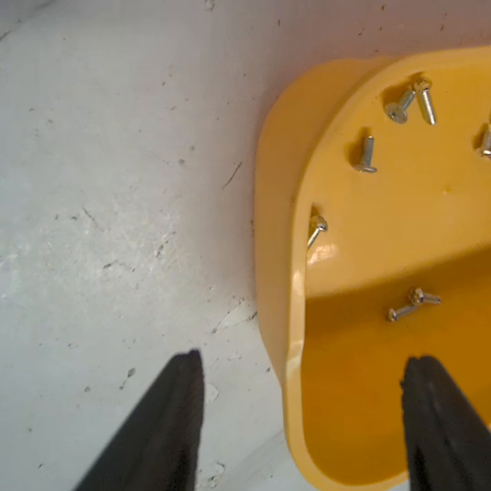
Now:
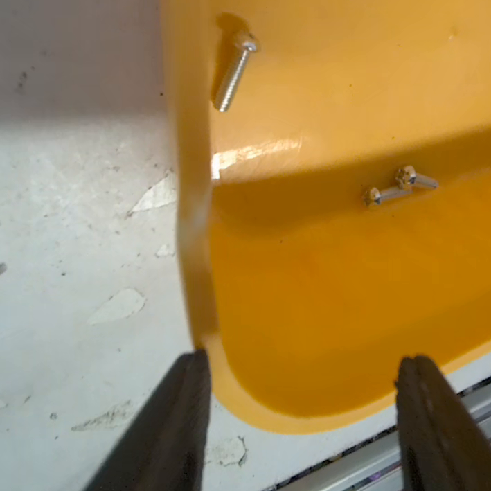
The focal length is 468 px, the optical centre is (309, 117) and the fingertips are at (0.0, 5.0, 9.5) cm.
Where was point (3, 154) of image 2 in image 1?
[143, 296]
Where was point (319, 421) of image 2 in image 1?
[361, 488]
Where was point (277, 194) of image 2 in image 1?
[320, 311]
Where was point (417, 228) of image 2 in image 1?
[427, 336]
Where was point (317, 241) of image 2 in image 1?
[351, 349]
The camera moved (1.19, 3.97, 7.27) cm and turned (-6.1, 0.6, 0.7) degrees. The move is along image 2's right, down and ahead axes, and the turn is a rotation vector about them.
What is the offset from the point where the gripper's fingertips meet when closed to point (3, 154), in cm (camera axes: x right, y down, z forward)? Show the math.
Same point in image 1: (143, 296)
Lens distortion: small
With the camera's turn undone = (143, 296) rotated by (6.1, -0.6, -0.7) degrees = (145, 243)
Shift in x = 145 - 3 = 142 px
Pixels from centre = 145 - 309 = -164 px
Depth = (focal length * move right - pixels from centre * move ahead) / shift = (468 * 1.19 - (-164) * 7.27) / 142 = (556.92 - (-1192.28)) / 142 = 1749.2 / 142 = 12.3 cm
Right of the camera = (x - centre x) * depth / focal length = (3 - 309) * 12.3 / 468 = -8.0 cm
Down from the camera = (y - centre y) * depth / focal length = (154 - 117) * 12.3 / 468 = 1.0 cm
From the fingertips = (right, down, depth) - fingertips = (-8.0, 1.0, 12.3) - (0.0, 5.0, 9.5) = (-8.0, -4.0, 2.8) cm
Between the fingers? no
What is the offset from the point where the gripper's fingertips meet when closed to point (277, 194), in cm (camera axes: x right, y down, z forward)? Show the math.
Same point in image 1: (320, 311)
Lens distortion: small, but non-square pixels can throw off triangulation
Depth by eye ~ 16.7 cm
Right of the camera ~ -1.2 cm
Down from the camera ~ 2.6 cm
From the fingertips = (right, down, depth) - fingertips = (-1.2, 2.6, 16.7) - (0.0, 5.0, 9.5) = (-1.2, -2.4, 7.2) cm
Between the fingers? no
